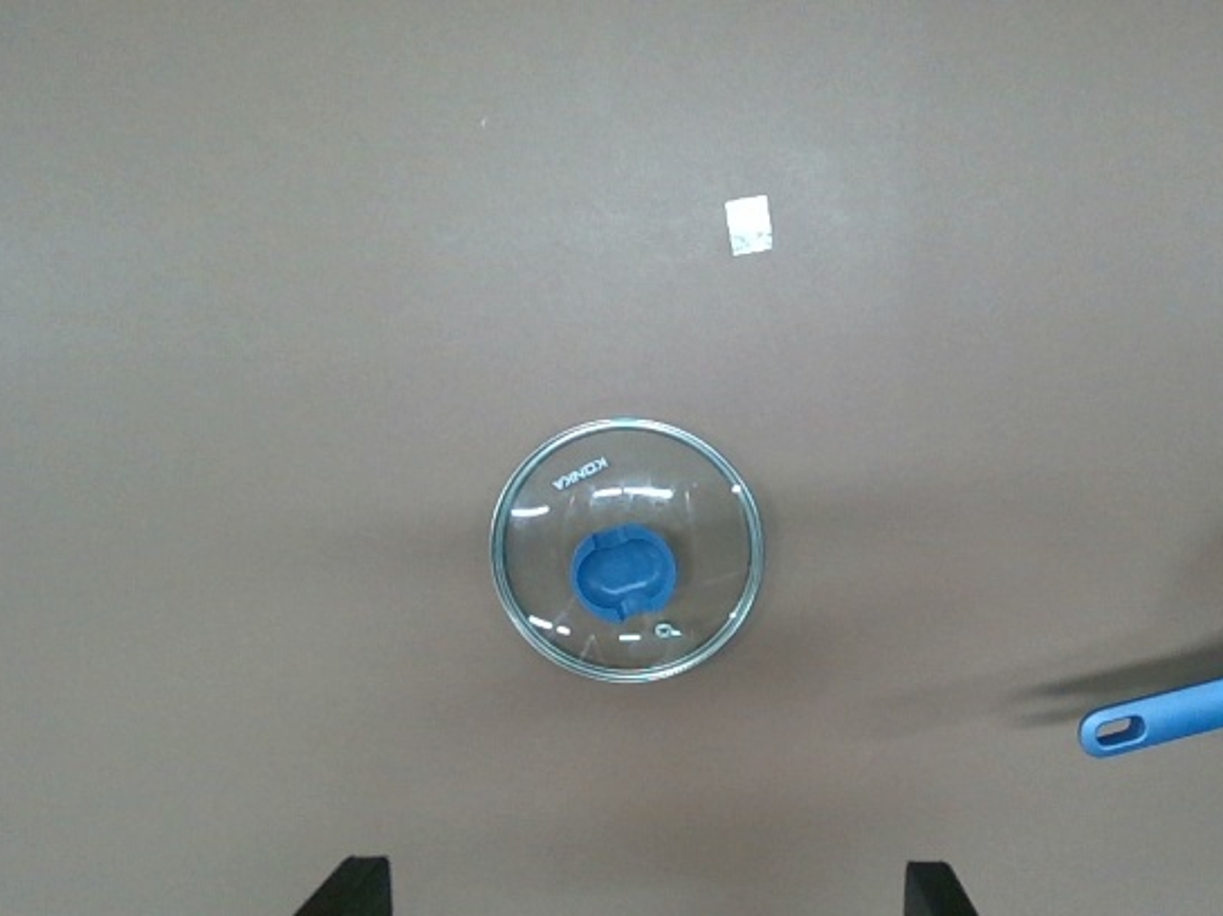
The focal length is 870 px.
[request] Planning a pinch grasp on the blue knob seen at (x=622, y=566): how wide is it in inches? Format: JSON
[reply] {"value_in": 2.4}
